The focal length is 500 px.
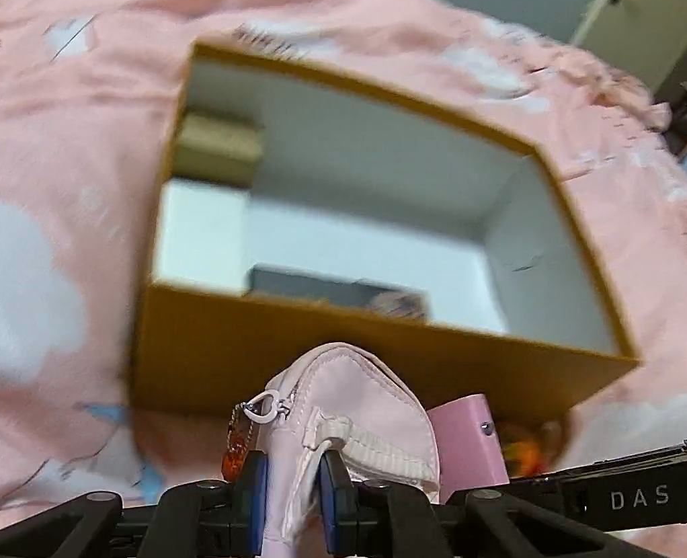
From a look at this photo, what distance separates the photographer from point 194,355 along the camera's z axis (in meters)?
0.22

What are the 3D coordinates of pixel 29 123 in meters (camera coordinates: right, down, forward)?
(-0.184, -0.100, 0.250)

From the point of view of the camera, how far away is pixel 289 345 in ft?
0.73

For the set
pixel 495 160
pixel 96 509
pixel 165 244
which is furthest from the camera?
pixel 495 160

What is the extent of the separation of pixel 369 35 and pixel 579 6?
1.86 meters

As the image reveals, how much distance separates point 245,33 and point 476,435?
542 mm

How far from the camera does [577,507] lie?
14.5cm

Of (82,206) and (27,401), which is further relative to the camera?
(82,206)

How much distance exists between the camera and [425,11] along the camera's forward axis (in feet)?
2.40

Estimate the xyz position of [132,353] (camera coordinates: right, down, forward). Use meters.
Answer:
(-0.106, 0.036, 0.236)

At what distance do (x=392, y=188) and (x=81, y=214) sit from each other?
27.9 centimetres

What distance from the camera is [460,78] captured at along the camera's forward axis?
0.69m

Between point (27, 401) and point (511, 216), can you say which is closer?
point (27, 401)

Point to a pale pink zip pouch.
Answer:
[344,412]

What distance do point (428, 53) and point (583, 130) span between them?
0.39 m

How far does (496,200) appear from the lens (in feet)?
1.50

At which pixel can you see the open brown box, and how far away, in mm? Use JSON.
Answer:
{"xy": [420, 362], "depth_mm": 250}

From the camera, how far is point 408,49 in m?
0.69

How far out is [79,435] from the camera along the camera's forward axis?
0.589 ft
